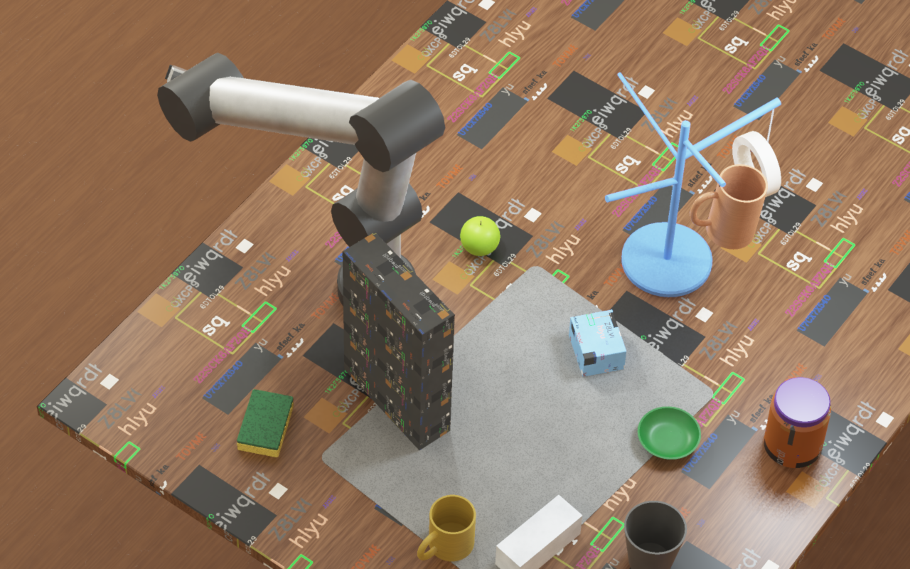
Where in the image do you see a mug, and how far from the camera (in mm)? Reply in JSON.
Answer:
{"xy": [734, 207], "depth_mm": 4037}

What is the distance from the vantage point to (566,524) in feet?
13.031

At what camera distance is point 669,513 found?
3.957 meters

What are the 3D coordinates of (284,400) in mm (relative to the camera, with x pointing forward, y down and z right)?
(4125, 175, -259)

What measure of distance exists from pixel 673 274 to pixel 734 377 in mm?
206

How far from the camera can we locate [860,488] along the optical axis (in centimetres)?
484.4

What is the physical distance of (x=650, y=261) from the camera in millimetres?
4315

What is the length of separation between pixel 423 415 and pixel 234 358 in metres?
0.347

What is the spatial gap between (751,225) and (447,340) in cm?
50.9

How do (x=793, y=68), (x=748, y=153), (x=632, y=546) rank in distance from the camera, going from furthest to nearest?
(x=793, y=68) > (x=748, y=153) > (x=632, y=546)

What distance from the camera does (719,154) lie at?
14.663ft

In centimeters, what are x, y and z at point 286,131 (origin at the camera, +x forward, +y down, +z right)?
(397.9, -22.3, -24.6)

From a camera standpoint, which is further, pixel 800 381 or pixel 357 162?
pixel 357 162

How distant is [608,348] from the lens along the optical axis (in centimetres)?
416.7

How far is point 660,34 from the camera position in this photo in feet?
15.177

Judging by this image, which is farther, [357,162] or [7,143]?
[7,143]

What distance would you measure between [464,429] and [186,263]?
0.538 m

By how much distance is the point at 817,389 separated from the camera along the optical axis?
4041 mm
